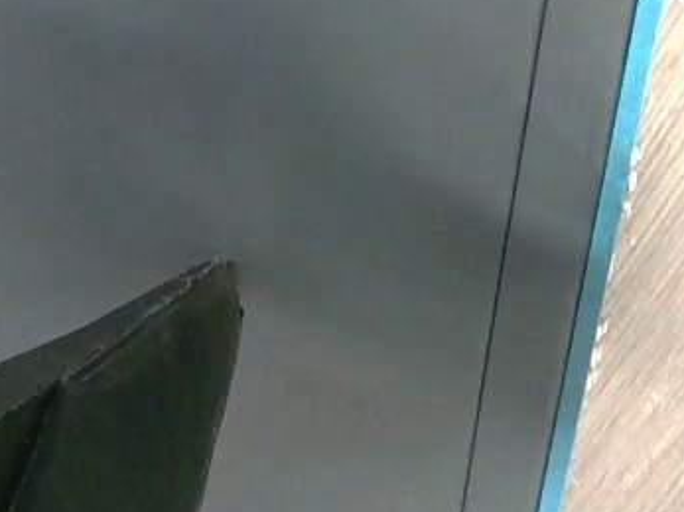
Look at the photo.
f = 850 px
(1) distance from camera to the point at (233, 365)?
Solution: 15.4 cm
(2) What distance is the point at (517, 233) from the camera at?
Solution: 15.5 cm
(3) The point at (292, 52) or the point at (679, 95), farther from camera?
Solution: the point at (679, 95)
